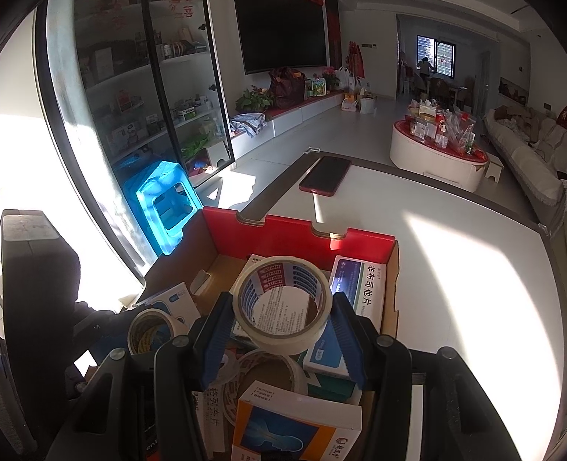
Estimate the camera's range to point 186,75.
Seen from the camera, point 186,75 lies at a depth of 117.4 cm.
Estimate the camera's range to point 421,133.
Seen from the camera, point 421,133 lies at a depth of 114.0 cm.
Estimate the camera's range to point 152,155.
Seen from the camera, point 152,155 lies at a depth of 116.7 cm.
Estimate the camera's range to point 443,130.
Seen from the camera, point 443,130 lies at a depth of 106.3 cm.
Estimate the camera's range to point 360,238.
Seen from the camera, point 360,238 lies at a depth of 26.1 cm.
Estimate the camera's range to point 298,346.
Seen from the camera, point 298,346 lies at a depth of 10.6 cm.
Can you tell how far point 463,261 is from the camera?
The distance between the lens and point 463,261 is 28.0 cm.
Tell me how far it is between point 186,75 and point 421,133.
Measured point to point, point 186,75 and point 421,133 are 157.4 cm apart.
